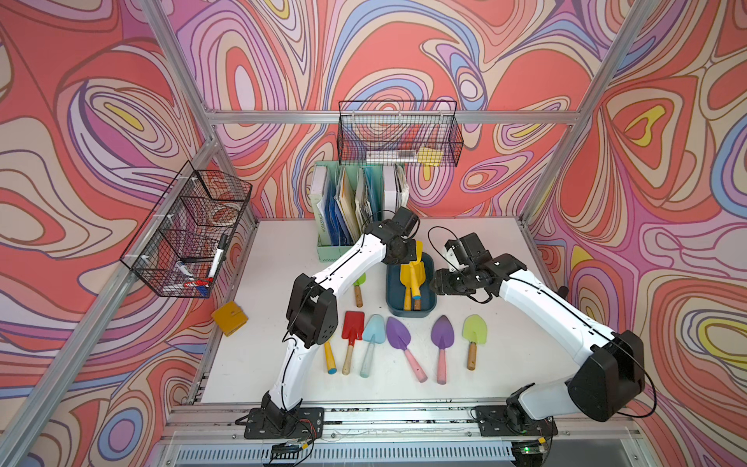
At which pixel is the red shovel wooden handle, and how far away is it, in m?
(353, 323), 0.920 m
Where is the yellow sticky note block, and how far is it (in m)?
(231, 318), 0.941 m
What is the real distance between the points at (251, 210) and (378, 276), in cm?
62.1
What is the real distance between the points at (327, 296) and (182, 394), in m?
0.65
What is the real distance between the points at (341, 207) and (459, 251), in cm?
45.8
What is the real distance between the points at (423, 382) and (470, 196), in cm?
75.2
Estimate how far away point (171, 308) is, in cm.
78.6
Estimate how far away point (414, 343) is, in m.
0.89
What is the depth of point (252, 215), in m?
1.23
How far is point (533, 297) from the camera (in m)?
0.52
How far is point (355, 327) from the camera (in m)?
0.92
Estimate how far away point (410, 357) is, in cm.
85.0
